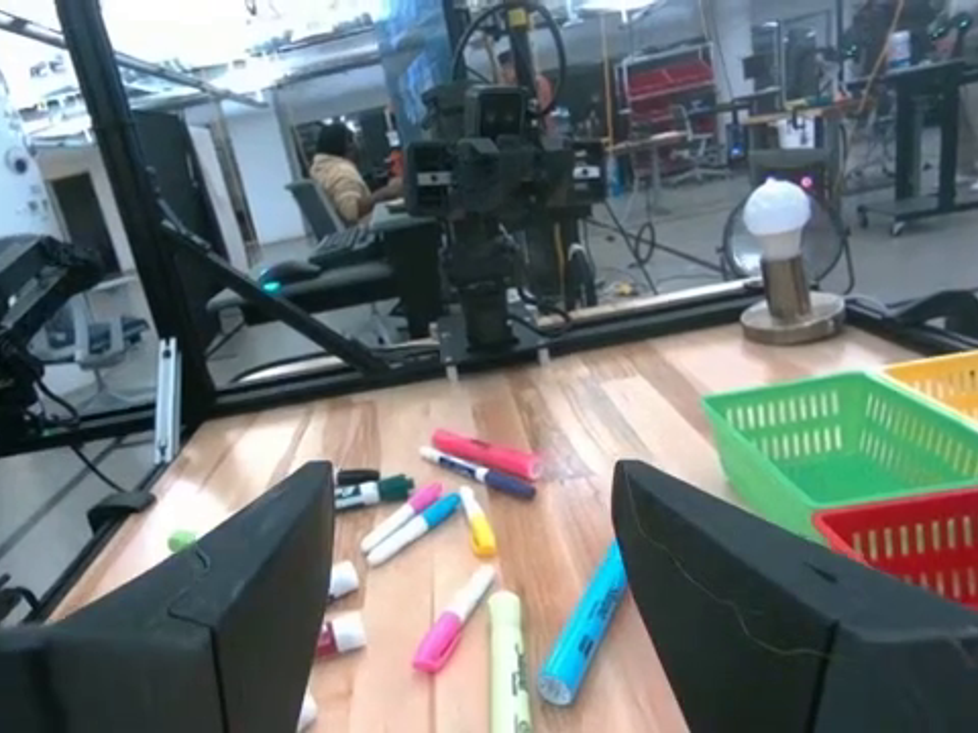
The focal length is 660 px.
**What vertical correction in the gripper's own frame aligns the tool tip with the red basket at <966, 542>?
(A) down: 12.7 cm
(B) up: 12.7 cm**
(A) down: 12.7 cm

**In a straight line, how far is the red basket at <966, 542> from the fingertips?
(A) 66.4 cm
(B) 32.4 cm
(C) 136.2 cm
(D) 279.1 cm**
(B) 32.4 cm

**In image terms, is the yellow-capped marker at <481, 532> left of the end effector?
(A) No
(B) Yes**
(A) No

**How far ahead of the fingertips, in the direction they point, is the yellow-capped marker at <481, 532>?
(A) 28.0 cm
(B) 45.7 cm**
(A) 28.0 cm

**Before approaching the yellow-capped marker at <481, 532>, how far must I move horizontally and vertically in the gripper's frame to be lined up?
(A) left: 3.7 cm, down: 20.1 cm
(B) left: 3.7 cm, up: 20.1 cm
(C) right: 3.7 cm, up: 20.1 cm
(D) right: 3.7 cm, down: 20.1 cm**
(D) right: 3.7 cm, down: 20.1 cm

